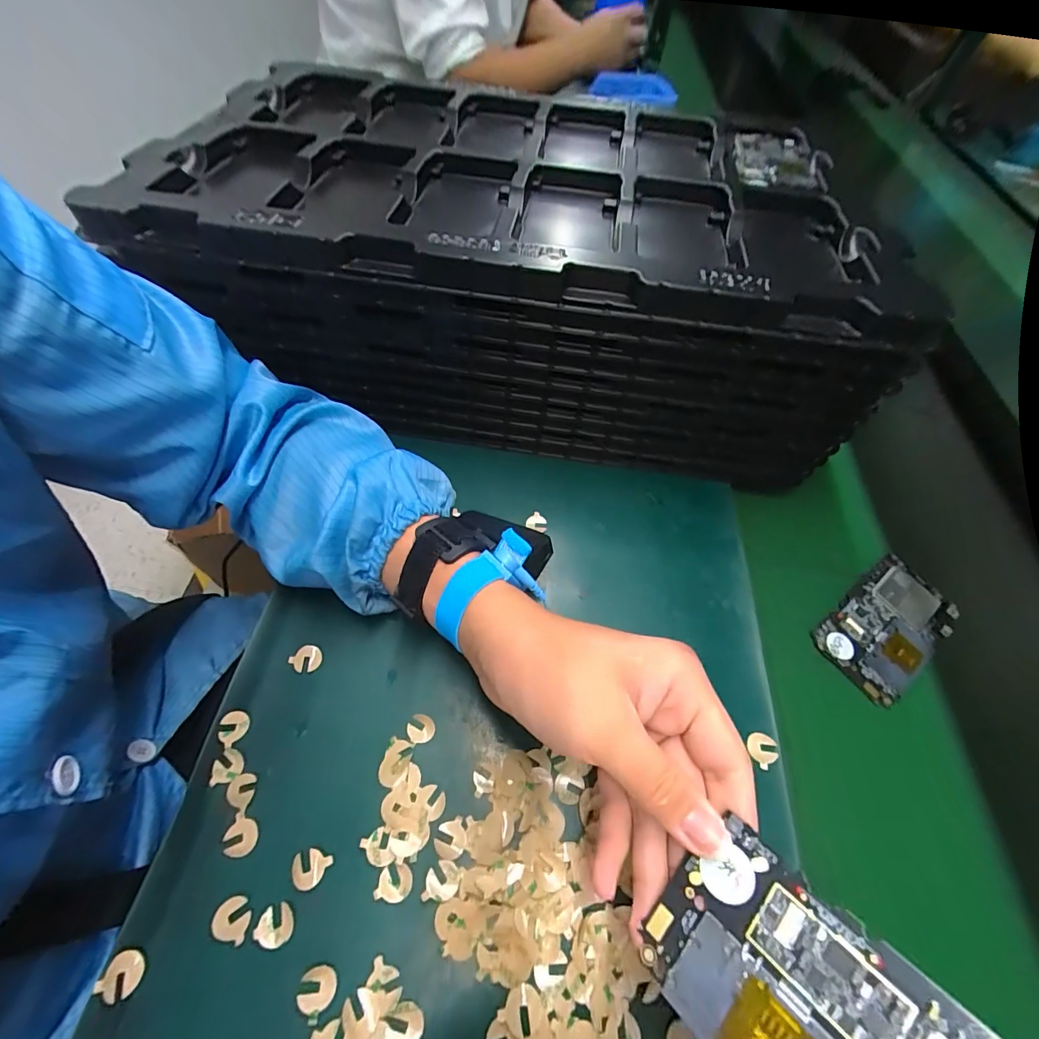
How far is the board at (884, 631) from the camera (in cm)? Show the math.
Edge pixels: (927, 584), (847, 678)
Physical size ≈ 9.8 cm
Apparent size = sqrt((927 - 847)^2 + (678 - 584)^2) = 123 px
Focal length ≈ 440 px
Depth = focal length * physical size / apparent size = 440 * 9.8 / 123 = 35.1 cm
